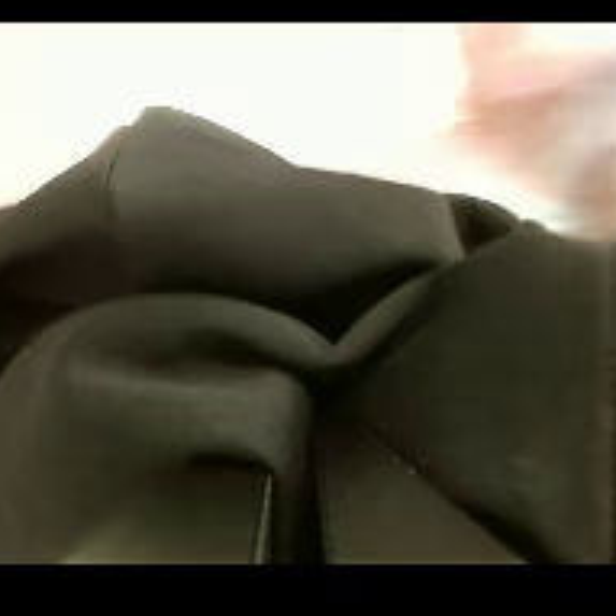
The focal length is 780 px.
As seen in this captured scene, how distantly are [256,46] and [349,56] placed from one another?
0.07m

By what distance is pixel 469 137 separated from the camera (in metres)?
0.59

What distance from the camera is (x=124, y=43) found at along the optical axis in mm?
521

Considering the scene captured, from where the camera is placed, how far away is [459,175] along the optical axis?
0.58m

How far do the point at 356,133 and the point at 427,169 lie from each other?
5.9cm

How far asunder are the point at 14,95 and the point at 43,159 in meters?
0.05

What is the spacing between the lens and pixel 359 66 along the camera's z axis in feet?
1.87

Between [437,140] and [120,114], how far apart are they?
23.1cm

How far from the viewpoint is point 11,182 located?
1.599 feet

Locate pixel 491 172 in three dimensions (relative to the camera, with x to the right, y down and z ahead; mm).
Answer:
(138, -102, 588)

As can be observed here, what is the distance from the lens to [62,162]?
1.636 ft

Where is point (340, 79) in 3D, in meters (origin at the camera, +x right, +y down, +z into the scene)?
(0.023, -0.166, 0.563)

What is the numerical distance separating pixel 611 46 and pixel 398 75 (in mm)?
170

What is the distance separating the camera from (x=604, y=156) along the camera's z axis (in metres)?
0.61

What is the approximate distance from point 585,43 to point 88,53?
372mm

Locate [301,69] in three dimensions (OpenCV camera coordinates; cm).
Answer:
(-0.5, -17.1, 55.5)

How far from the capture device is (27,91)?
499mm

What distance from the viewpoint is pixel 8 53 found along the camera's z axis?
49.9 centimetres
